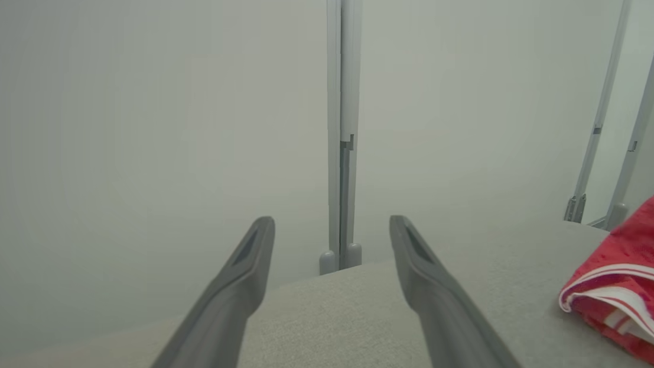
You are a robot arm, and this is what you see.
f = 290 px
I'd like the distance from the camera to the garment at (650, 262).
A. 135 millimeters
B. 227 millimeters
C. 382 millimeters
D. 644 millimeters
B. 227 millimeters
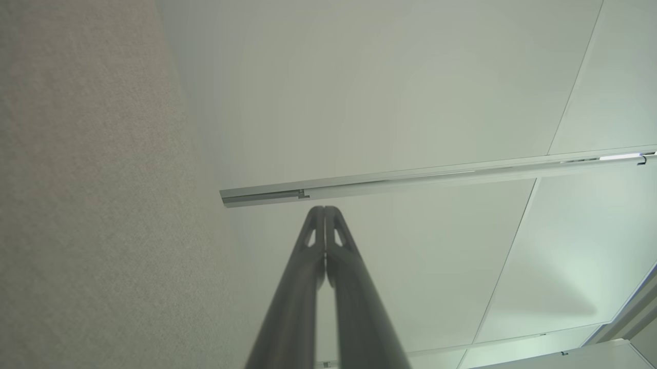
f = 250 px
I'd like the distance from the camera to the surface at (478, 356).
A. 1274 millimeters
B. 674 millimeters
A. 1274 millimeters
